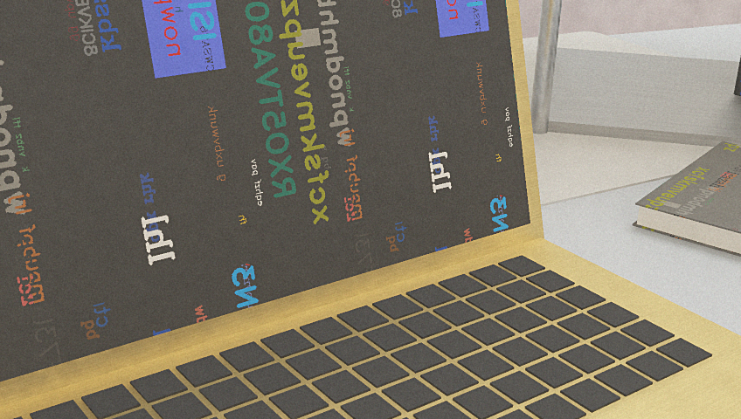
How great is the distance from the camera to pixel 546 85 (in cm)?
69.0

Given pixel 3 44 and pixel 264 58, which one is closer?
pixel 3 44

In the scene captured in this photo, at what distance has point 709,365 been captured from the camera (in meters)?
0.405

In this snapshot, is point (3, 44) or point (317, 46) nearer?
point (3, 44)

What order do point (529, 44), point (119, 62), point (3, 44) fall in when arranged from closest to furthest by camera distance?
point (3, 44) < point (119, 62) < point (529, 44)

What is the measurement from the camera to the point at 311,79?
429mm

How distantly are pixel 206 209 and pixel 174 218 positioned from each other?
0.014 meters

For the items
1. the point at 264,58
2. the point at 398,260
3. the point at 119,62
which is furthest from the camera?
the point at 398,260

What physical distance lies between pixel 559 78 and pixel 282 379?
498 mm

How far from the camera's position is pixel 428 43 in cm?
46.4

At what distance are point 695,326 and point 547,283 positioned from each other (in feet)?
0.224

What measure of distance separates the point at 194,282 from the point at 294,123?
80 mm

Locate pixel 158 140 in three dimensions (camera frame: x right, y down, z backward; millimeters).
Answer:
(-83, -27, -390)

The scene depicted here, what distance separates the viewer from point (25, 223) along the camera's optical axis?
14.24 inches

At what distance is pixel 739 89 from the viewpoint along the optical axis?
782 mm

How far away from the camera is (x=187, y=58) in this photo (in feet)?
1.295

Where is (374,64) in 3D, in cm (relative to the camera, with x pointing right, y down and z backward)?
(0.2, -6.5, -44.7)

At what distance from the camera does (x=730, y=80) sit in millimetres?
826

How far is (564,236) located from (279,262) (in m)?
0.190

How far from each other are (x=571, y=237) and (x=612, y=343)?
0.136m

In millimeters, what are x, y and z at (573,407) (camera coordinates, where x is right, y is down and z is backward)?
(76, 74, -372)

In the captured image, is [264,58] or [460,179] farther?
[460,179]

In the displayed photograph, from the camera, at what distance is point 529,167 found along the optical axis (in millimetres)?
508
